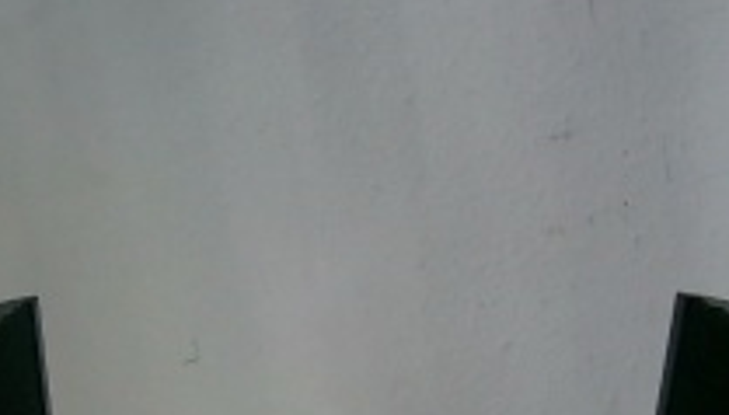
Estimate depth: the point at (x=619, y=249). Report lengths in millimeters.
~235 mm
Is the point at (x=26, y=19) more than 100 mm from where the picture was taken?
Yes
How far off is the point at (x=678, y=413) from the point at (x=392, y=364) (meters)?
~0.139 m
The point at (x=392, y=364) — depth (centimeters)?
~23.7 cm
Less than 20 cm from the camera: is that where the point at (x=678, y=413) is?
Yes
